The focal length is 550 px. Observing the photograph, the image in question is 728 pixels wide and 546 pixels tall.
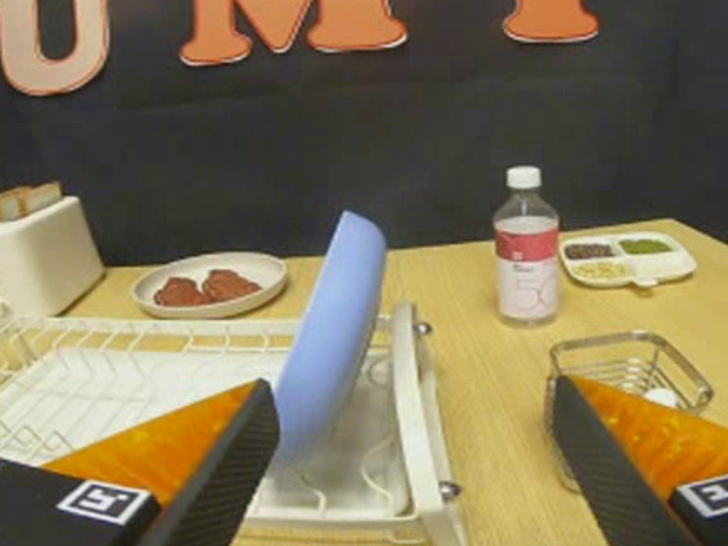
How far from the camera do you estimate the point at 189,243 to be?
2.723 feet

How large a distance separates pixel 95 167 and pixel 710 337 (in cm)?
86.3

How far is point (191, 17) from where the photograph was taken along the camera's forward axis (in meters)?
0.694

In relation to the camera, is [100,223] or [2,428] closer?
[2,428]

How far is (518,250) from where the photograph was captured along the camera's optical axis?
1.584 ft

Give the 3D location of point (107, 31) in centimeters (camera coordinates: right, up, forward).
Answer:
(-40.4, 40.8, 70.4)

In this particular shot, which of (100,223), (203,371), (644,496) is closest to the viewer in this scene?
(644,496)

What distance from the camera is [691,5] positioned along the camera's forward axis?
64.0 cm

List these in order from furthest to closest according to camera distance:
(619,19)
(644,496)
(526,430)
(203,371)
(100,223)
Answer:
(100,223)
(619,19)
(203,371)
(526,430)
(644,496)

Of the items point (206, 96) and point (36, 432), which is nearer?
point (36, 432)

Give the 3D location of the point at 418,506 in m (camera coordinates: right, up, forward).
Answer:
(0.022, -0.120, 0.225)

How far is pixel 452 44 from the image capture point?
27.39 inches

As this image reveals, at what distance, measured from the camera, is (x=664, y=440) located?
0.106 meters

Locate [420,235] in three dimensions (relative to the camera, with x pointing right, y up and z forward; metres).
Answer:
(0.083, 0.063, 0.807)

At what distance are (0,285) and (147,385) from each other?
29.7cm

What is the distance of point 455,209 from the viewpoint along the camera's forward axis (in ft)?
2.586

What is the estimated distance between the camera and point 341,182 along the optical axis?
78.1cm

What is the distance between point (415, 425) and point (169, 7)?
2.476ft

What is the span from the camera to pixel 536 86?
2.338ft

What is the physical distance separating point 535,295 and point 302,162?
16.66 inches

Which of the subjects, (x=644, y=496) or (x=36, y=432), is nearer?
(x=644, y=496)

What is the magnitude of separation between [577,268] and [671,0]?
1.680 ft

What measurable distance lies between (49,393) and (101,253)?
1.495 feet
